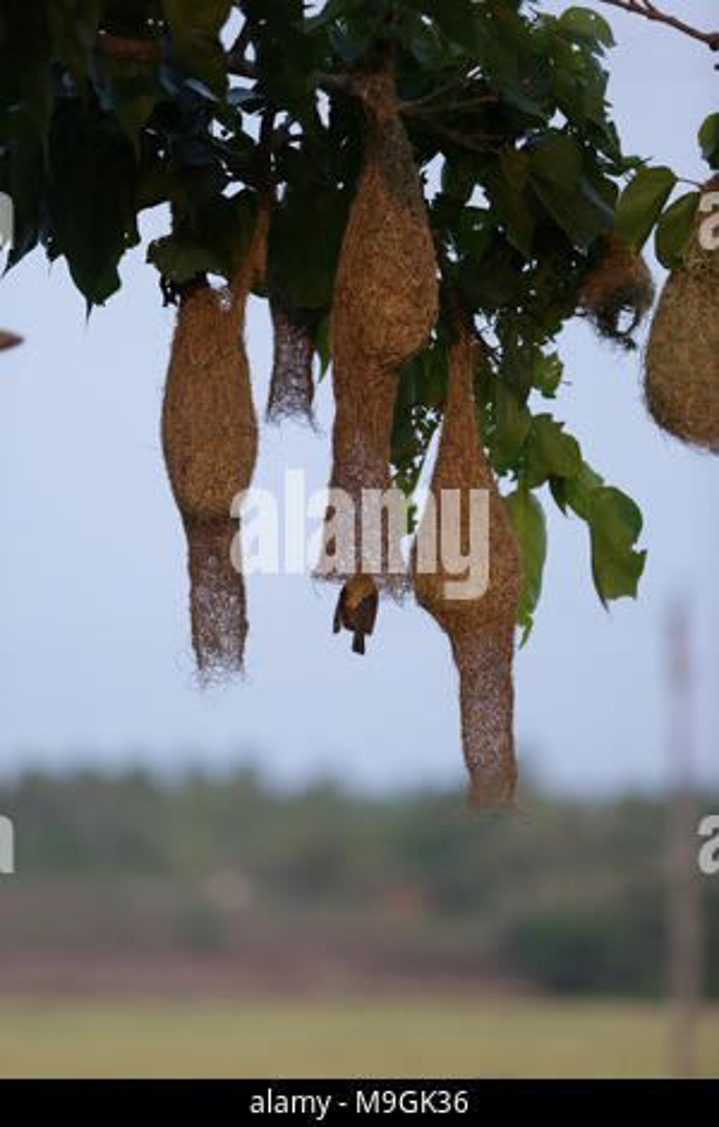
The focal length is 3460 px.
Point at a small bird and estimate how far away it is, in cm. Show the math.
Location: (358, 610)
Edge pixels: (353, 651), (360, 576)
Apparent size = √((360 − 353)² + (651 − 576)²) = 75 px
Physical size ≈ 9.0 cm
Distance from the camera = focal length × physical size / apparent size = 3460 × 9.0 / 75 = 415.2 cm
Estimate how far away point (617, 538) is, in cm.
460.3
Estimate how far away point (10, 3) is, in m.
3.483
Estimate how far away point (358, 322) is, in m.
4.141
